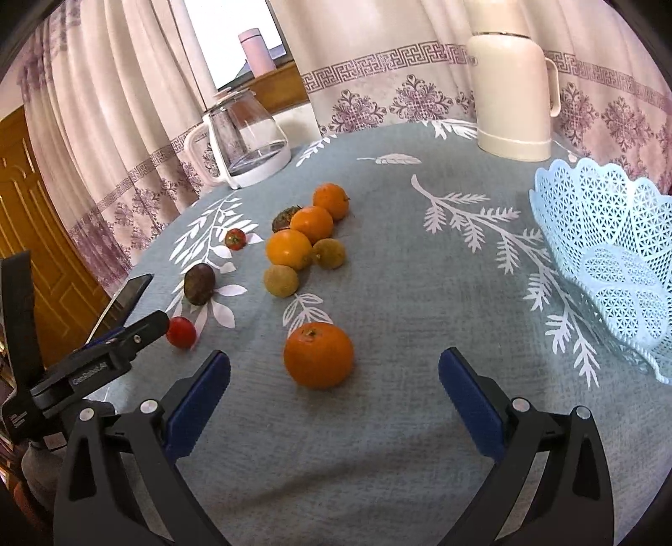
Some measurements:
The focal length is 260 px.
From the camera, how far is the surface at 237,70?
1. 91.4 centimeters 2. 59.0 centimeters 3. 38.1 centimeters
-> 2
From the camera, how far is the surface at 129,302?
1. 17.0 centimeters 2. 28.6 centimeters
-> 2
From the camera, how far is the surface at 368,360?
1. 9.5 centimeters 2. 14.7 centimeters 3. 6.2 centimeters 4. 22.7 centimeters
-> 2
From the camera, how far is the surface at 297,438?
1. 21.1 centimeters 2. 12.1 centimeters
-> 2
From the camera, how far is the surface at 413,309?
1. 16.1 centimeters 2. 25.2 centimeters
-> 1
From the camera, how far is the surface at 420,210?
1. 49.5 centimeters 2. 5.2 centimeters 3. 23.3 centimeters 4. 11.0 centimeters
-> 3
